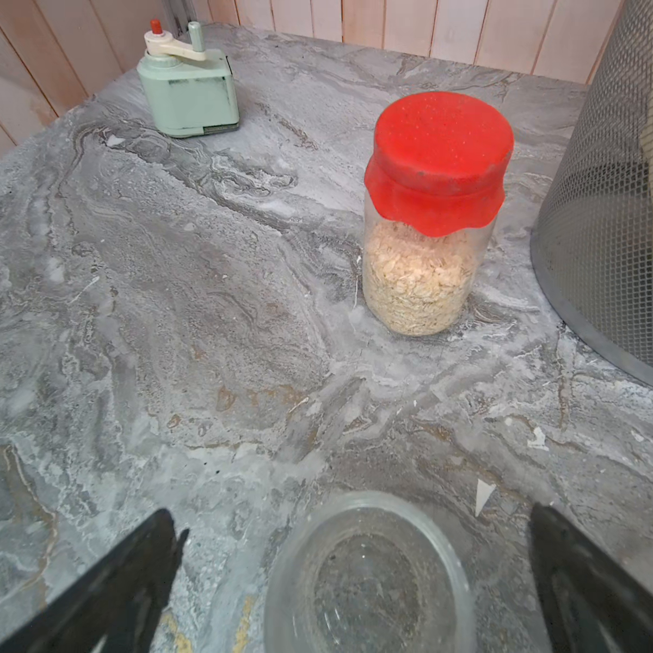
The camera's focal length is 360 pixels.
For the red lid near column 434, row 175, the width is 6.0 centimetres.
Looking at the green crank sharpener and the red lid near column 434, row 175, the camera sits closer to the red lid.
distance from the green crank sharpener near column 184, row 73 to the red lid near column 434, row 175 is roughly 32.7 centimetres
